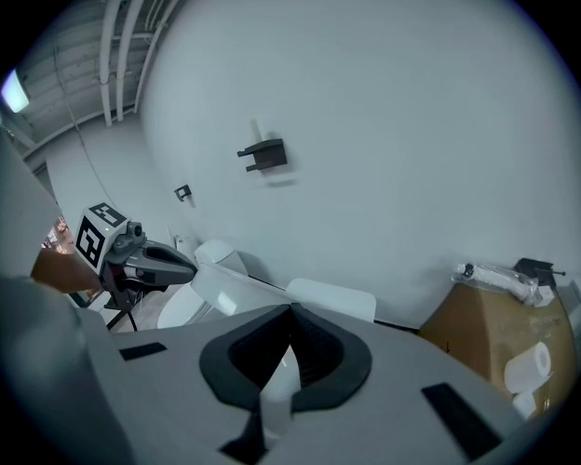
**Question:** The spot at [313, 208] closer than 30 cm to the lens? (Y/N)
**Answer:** N

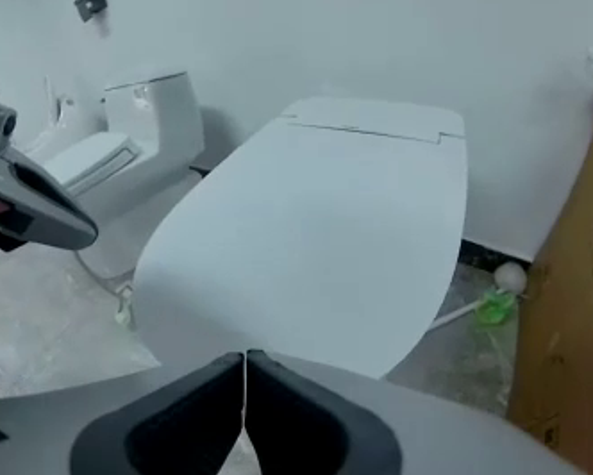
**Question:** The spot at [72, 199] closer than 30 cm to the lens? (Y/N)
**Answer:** Y

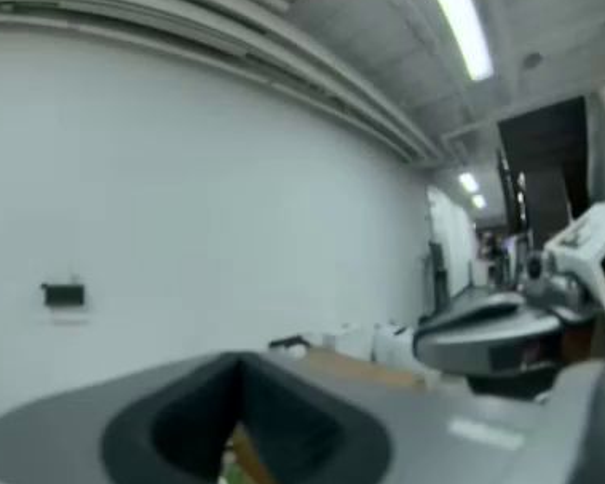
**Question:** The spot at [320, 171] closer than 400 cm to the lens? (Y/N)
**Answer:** Y

